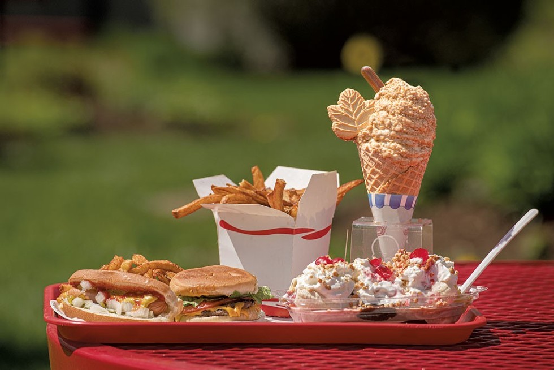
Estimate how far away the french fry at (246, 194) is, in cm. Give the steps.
Opposite edges: (232, 192), (267, 200)
Physical span across the line of sight ≈ 4.4 cm
Apparent span = √((267 − 232)² + (200 − 192)²) = 36 px
Focal length ≈ 1750 px
Depth = focal length × physical span / apparent span = 1750 × 4.4 / 36 = 213.9 cm
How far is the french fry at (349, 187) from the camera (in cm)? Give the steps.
Opposite edges: (336, 204), (363, 180)
Physical span across the line of sight ≈ 4.6 cm
Apparent span = √((363 − 336)² + (204 − 180)²) = 36 px
Depth = focal length × physical span / apparent span = 1750 × 4.6 / 36 = 223.6 cm
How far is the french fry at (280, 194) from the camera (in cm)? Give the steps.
Opposite edges: (281, 179), (278, 209)
Physical span across the line of sight ≈ 3.7 cm
Apparent span = √((281 − 278)² + (209 − 179)²) = 30 px
Depth = focal length × physical span / apparent span = 1750 × 3.7 / 30 = 215.8 cm
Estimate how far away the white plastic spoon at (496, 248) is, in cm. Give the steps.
Opposite edges: (536, 208), (460, 291)
Physical span across the line of sight ≈ 12.5 cm
Apparent span = √((536 − 460)² + (291 − 208)²) = 113 px
Depth = focal length × physical span / apparent span = 1750 × 12.5 / 113 = 193.6 cm
